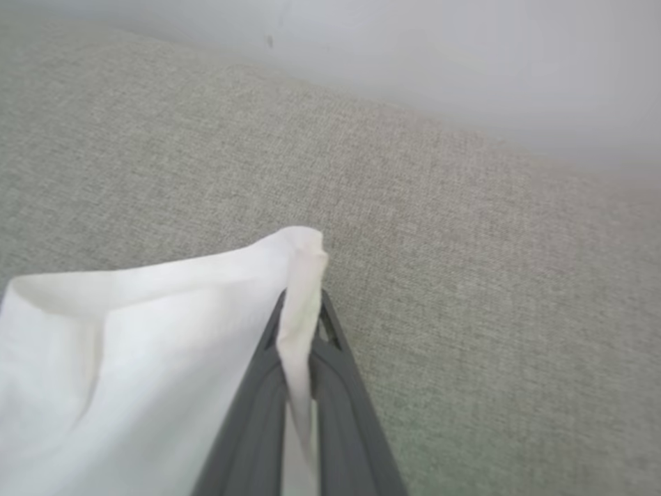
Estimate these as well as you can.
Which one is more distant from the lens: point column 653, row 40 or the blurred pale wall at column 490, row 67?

the blurred pale wall at column 490, row 67

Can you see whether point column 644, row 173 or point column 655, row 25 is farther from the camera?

point column 644, row 173

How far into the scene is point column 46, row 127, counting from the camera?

roughly 0.155 m

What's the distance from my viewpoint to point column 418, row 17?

roughly 0.277 m

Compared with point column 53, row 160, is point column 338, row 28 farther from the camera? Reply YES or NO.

YES

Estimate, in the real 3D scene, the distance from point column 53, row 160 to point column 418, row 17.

roughly 0.270 m

